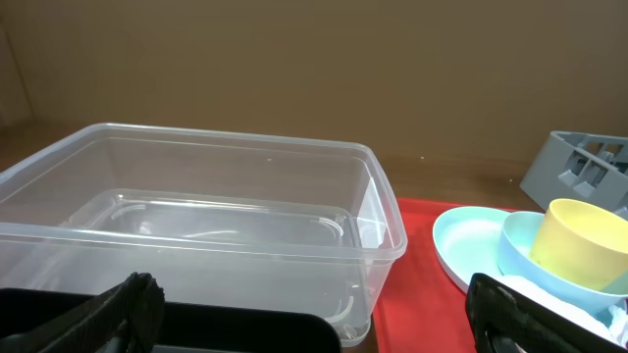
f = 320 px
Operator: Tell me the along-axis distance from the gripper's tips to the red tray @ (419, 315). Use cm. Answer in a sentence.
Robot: The fingertips would come level with the red tray @ (419, 315) after a forward move of 14cm.
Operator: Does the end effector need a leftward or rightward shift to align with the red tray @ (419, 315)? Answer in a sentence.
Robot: The red tray @ (419, 315) lies to the gripper's right.
